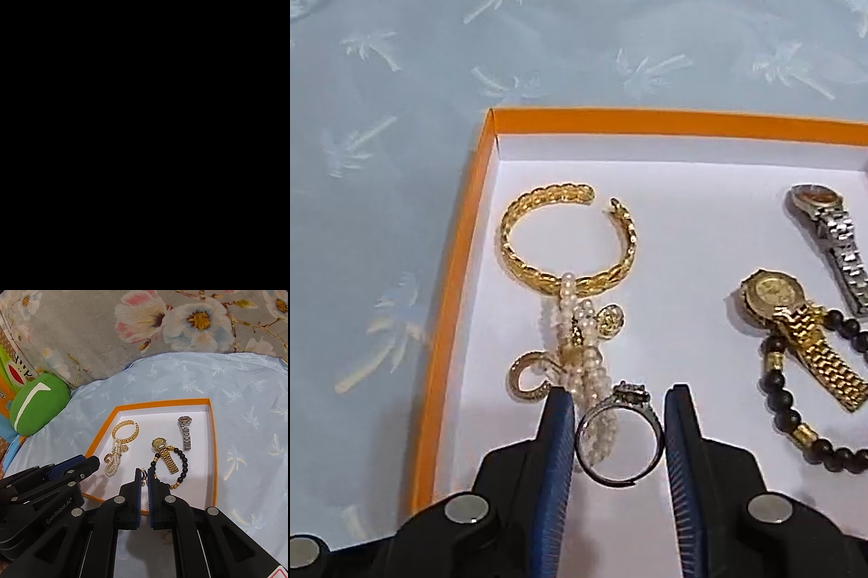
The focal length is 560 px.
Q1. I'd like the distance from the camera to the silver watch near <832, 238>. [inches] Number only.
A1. 8.8

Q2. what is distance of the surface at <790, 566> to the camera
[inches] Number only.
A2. 2.6

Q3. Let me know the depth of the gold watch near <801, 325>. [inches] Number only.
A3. 7.8

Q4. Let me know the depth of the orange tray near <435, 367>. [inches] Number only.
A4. 6.7

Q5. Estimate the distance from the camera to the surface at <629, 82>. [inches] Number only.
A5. 12.1

